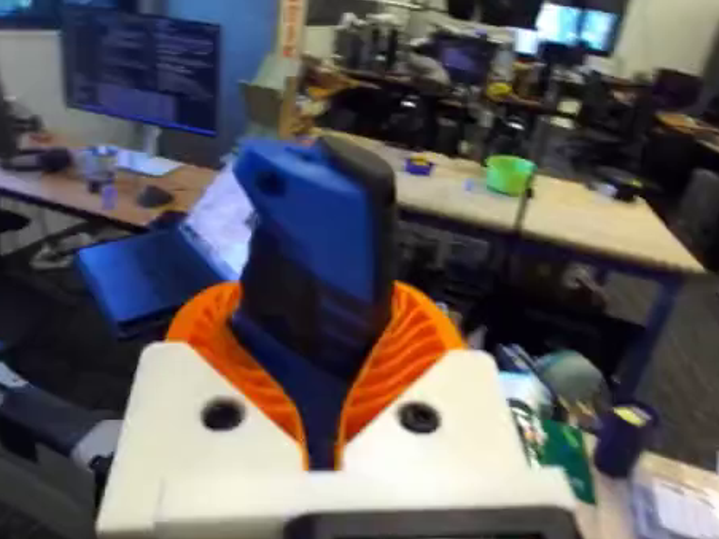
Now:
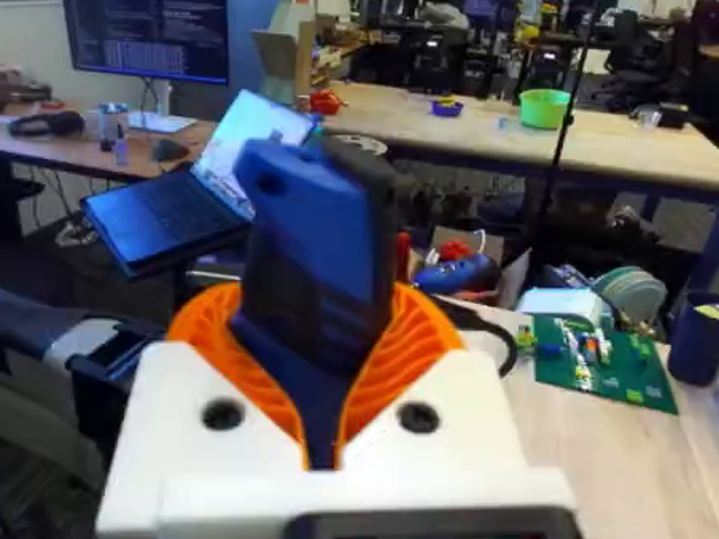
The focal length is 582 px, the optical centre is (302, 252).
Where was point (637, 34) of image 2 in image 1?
[602, 94]
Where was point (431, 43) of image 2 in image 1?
[408, 103]
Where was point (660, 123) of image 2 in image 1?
[614, 195]
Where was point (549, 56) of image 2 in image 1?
[516, 125]
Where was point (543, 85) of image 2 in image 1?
[509, 152]
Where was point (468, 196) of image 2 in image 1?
[436, 245]
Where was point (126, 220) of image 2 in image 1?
[115, 276]
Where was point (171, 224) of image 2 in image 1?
[155, 282]
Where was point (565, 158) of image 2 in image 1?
[525, 228]
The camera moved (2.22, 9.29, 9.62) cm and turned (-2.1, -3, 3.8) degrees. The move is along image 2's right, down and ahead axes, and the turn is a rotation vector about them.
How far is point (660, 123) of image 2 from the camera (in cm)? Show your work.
In image 1: (614, 195)
Lens distortion: small
With the camera's turn undone = (614, 195) rotated by (2.1, 3, -3.8) degrees = (651, 149)
Parallax in y = 149 - 123 = 26 px
Pixels from centre = 149 - 252 = -103 px
Depth = (focal length * move down - pixels from centre * move ahead) / parallax = (582 * 9.29 - (-103) * 9.62) / 26 = (5406.78 - (-990.86)) / 26 = 6397.64 / 26 = 246.1 cm
